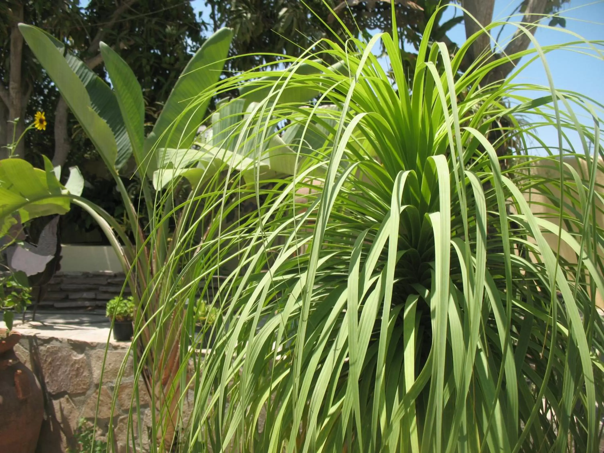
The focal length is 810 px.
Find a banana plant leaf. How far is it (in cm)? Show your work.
Location: (185, 96)
Opposite edges: (147, 173), (226, 28)
Apparent span = sqrt((226 - 147)**2 + (173 - 28)**2) = 165 px
True span ~ 99.1 cm
Depth = focal length * true span / apparent span = 810 * 99.1 / 165 = 486.5 cm
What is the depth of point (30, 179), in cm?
481.6
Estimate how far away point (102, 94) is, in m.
5.301
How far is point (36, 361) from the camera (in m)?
6.019
